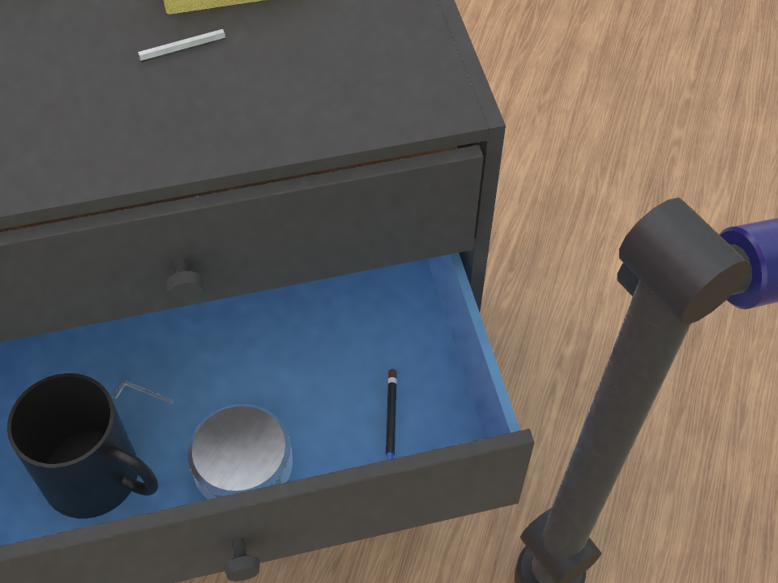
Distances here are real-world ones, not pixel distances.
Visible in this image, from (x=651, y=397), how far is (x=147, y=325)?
46.8 centimetres

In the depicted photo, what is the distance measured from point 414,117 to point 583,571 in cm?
52.8

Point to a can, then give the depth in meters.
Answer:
(239, 451), 0.888 meters

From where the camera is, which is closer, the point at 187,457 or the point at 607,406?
the point at 607,406

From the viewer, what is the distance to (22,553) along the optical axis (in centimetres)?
75.6

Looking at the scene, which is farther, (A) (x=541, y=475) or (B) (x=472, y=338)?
(A) (x=541, y=475)

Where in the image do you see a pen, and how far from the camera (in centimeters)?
(391, 414), 93.9 centimeters

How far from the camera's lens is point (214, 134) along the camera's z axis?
0.778 m

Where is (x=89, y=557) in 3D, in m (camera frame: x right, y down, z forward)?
(-0.218, 0.194, 0.783)

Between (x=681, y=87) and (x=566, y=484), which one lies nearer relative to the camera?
(x=566, y=484)

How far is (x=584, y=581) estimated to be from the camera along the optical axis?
3.676 feet

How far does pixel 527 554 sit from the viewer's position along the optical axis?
1.133 meters

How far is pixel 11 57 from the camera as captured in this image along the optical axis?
0.821m

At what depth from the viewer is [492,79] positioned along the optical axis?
1569mm

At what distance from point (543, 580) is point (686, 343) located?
1.240 feet

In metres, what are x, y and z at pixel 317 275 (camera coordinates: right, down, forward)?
(-0.057, -0.013, 0.861)

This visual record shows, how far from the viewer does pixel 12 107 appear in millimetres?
793

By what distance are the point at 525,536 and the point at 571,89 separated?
2.423 ft

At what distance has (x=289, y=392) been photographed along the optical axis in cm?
95.9
